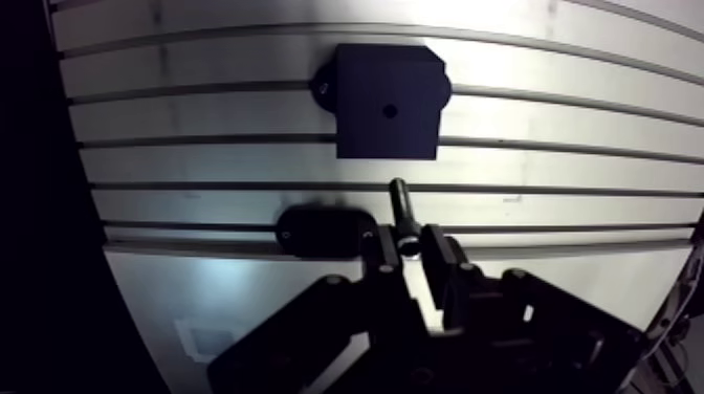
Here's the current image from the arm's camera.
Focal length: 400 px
[INFO] the spot at pixel (554, 269) ↔ the dark blue block located at (388, 99) distance: 31 cm
[INFO] the spot at pixel (206, 286) ↔ the spot at pixel (148, 122) distance: 20 cm
[INFO] the spot at pixel (261, 89) ↔ the spot at pixel (218, 219) distance: 15 cm
[INFO] the spot at pixel (157, 352) ↔ the spot at pixel (579, 47) distance: 65 cm
[INFO] depth at the dark blue block located at (388, 99): 27 cm
[INFO] the spot at pixel (218, 219) vs the spot at pixel (148, 122) closest: the spot at pixel (148, 122)
[INFO] camera-nearest of the spot at pixel (579, 47) and the spot at pixel (157, 352): the spot at pixel (579, 47)
